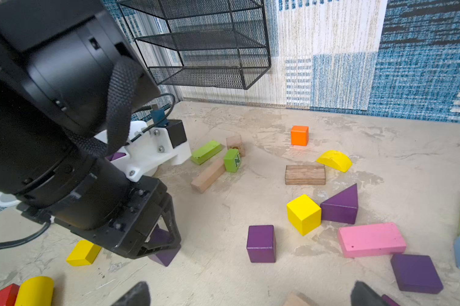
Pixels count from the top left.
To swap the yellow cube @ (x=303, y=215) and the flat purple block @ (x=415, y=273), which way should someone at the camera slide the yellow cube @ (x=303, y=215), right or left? right
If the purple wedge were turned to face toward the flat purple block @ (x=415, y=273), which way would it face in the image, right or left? right
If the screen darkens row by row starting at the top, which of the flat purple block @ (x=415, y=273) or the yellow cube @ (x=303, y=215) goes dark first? the yellow cube
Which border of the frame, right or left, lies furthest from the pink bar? left
